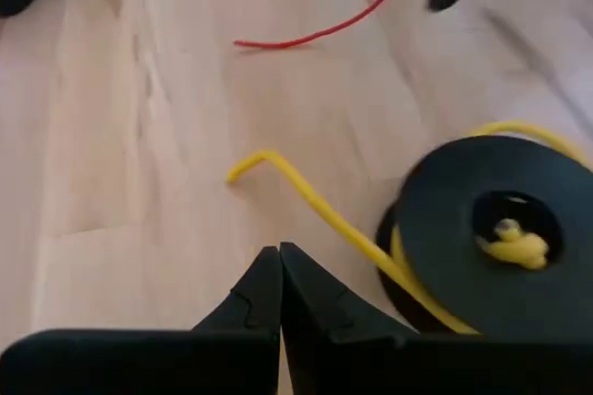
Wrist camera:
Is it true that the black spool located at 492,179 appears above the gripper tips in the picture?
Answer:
yes
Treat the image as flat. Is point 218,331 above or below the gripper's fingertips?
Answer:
below
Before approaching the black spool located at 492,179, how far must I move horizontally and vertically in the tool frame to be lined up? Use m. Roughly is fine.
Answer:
right 0.07 m; up 0.02 m
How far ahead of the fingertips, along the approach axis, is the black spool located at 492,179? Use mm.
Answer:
~14 mm
